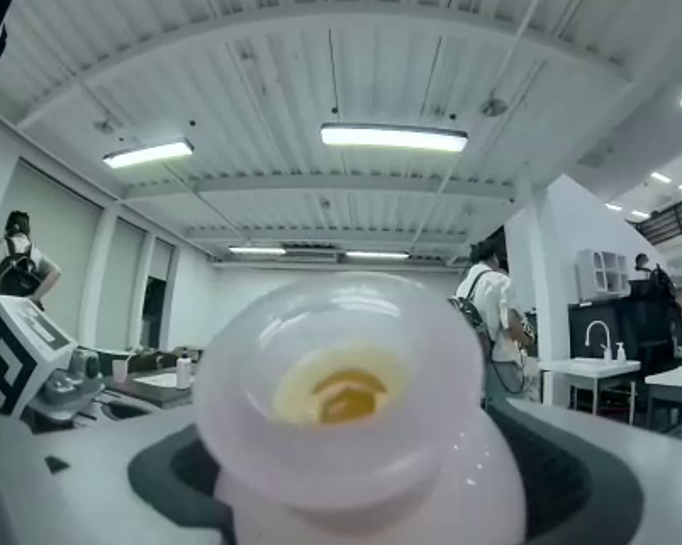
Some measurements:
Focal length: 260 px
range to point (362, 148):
2494 mm
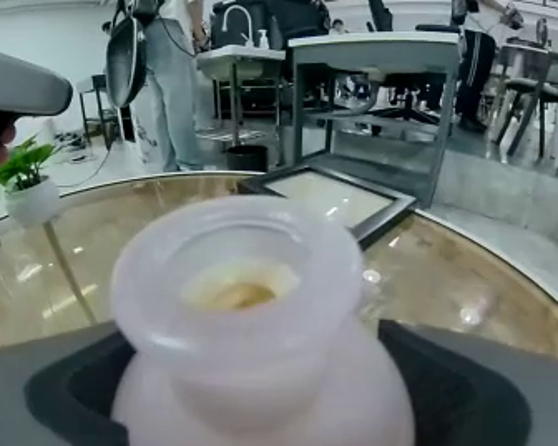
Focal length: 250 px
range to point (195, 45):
1206 mm
